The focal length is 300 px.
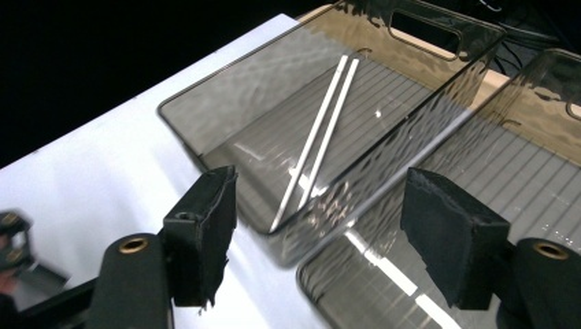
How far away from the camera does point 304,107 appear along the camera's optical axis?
328 mm

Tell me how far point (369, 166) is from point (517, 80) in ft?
0.44

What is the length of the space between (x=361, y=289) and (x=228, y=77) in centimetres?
21.2

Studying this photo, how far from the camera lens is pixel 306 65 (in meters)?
0.33

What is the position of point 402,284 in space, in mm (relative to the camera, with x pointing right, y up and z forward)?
(81, -86, 213)

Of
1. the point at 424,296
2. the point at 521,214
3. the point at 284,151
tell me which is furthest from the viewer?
the point at 284,151

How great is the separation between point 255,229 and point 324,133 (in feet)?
0.51

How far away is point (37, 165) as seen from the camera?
1.108 ft

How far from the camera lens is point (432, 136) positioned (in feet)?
0.88

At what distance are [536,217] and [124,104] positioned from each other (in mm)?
445

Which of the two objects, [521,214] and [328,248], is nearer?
[328,248]

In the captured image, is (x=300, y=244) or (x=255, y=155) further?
(x=255, y=155)

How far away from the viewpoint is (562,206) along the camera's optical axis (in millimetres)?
230

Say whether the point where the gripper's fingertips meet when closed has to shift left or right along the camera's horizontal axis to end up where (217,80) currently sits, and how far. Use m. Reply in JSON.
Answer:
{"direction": "left", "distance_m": 0.075}

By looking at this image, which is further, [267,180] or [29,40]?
[29,40]

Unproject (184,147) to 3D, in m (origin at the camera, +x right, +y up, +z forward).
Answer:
(-0.080, 0.013, 0.226)

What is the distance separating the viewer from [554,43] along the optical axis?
4.115 ft

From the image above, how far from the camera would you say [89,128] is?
1.193 feet

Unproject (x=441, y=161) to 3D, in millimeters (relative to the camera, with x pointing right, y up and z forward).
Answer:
(111, 3, 217)

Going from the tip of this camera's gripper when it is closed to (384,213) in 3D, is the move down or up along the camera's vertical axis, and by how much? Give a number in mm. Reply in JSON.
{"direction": "down", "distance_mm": 27}

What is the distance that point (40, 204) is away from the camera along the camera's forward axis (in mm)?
304

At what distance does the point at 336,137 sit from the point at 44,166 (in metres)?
0.33

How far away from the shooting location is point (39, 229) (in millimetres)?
287

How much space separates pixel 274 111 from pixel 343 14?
0.13 metres

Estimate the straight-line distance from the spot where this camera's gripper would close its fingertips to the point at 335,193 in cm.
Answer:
8.1

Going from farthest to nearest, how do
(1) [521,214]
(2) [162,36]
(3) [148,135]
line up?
(2) [162,36], (3) [148,135], (1) [521,214]

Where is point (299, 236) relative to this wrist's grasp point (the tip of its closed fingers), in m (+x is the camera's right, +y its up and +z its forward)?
(-0.003, -0.040, 0.081)
